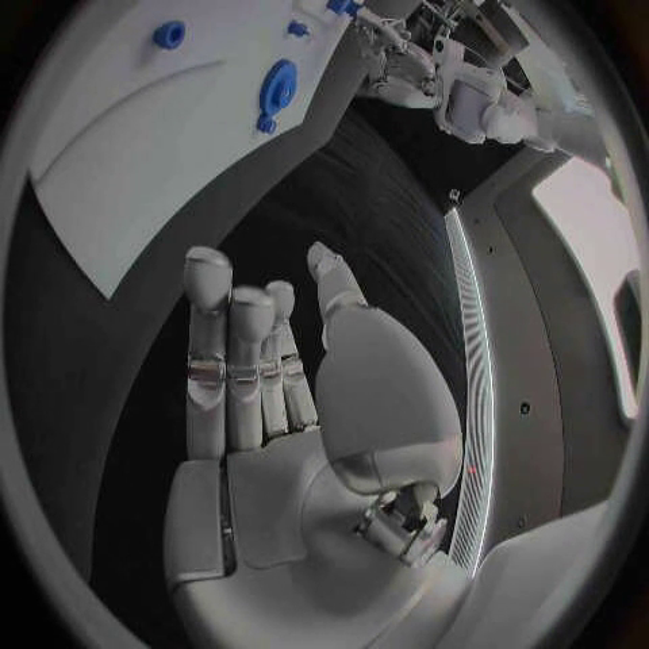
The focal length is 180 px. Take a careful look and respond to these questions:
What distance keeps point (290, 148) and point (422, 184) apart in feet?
9.59

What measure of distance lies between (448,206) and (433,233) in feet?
3.44

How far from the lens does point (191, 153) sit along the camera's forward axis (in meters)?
0.11

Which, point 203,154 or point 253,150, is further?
point 253,150

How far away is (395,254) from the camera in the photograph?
121.9 cm

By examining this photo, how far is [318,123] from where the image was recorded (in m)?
0.38

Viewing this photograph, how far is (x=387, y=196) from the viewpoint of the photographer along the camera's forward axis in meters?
1.46

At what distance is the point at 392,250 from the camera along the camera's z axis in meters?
1.21

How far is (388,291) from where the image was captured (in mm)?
1063

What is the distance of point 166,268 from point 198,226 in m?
0.06

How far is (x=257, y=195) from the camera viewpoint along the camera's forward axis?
0.35 meters

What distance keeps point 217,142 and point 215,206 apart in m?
0.10

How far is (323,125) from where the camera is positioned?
42.5cm

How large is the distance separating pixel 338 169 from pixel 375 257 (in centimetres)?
65.1

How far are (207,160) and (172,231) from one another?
0.07 m

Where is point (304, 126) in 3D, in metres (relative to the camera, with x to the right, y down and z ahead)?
(-0.032, -0.361, 0.323)

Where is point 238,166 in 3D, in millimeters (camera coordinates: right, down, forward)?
(-116, -181, 211)

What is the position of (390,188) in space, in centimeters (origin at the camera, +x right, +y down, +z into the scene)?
(70.8, -108.4, 155.3)

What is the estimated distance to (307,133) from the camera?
36.7 centimetres

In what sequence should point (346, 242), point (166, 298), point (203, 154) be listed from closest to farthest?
point (203, 154) < point (166, 298) < point (346, 242)

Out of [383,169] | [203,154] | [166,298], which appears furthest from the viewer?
[383,169]

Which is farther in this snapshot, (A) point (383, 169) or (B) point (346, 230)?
(A) point (383, 169)

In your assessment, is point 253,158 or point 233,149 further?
point 253,158
